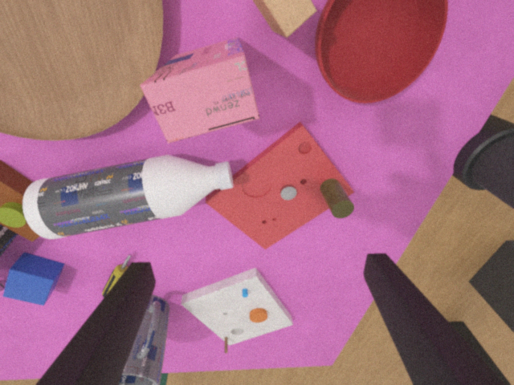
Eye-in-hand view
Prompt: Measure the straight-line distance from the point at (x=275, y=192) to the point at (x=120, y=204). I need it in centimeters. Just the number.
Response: 17.8

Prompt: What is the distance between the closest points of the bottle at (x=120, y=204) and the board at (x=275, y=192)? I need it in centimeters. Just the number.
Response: 1.4

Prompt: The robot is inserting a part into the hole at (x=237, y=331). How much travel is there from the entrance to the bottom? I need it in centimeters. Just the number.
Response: 1.0

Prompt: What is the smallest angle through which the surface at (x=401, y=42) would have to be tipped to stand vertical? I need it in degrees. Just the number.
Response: 90

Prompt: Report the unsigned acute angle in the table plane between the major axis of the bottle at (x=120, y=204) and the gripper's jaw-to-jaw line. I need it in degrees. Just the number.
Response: 8

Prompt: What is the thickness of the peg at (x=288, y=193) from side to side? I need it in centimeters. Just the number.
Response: 2.0

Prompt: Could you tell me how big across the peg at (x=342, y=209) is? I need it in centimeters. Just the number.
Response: 2.6

